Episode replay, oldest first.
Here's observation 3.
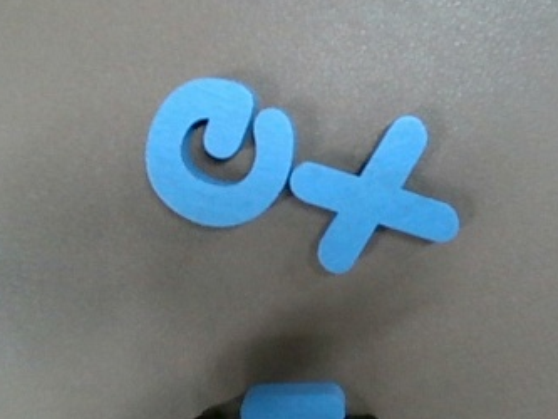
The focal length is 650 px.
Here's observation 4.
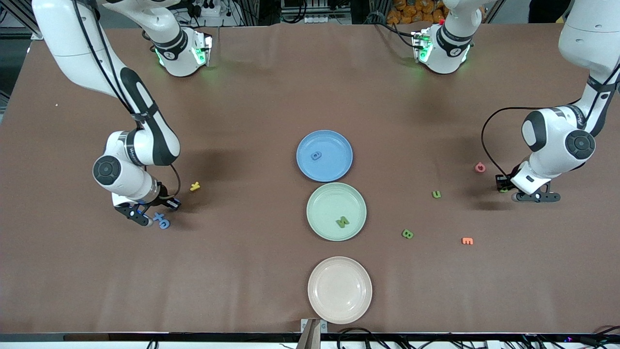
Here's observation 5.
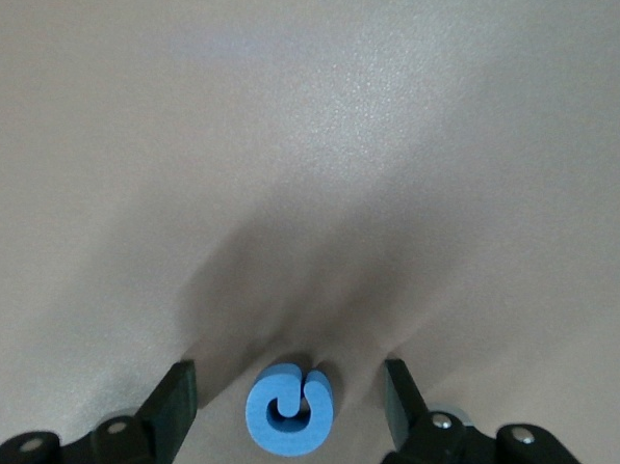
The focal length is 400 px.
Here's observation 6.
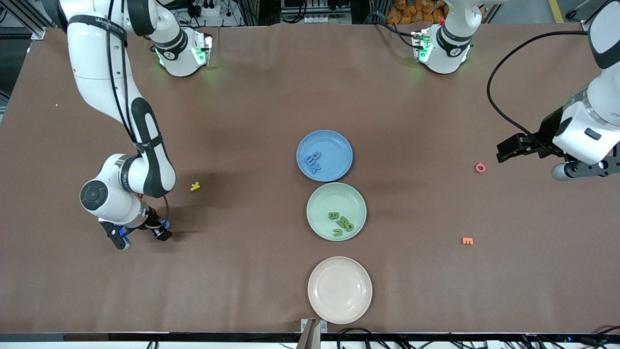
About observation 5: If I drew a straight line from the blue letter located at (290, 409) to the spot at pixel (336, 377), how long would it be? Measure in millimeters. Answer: 20
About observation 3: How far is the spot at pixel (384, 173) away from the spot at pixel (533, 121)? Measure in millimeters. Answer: 37
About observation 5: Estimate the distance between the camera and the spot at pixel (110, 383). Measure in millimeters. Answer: 153
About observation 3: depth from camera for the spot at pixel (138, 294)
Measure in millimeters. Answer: 154
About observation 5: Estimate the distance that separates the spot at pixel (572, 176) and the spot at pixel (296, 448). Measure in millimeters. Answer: 139
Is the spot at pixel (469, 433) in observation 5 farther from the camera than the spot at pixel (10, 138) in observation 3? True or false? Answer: False.
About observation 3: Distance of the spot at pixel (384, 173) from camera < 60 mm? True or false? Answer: False.
